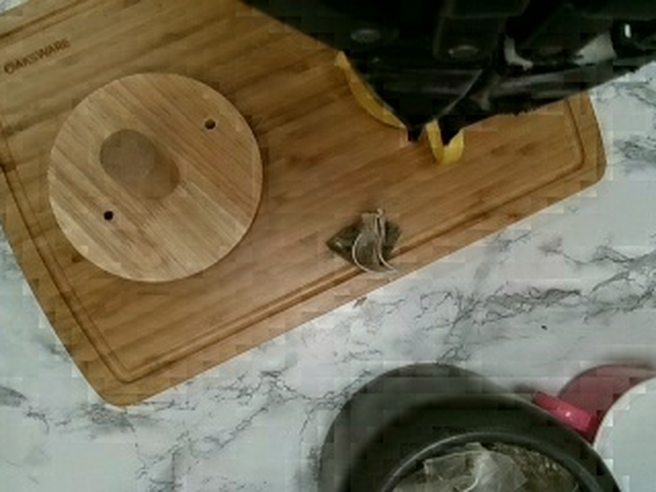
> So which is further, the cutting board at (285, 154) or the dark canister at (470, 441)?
cutting board
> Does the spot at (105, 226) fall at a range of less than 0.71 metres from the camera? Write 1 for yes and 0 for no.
1
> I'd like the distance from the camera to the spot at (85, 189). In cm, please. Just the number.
42.0
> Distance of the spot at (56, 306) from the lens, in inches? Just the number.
17.3
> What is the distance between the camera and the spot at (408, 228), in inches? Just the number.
18.0
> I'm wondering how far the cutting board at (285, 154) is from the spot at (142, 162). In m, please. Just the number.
0.123
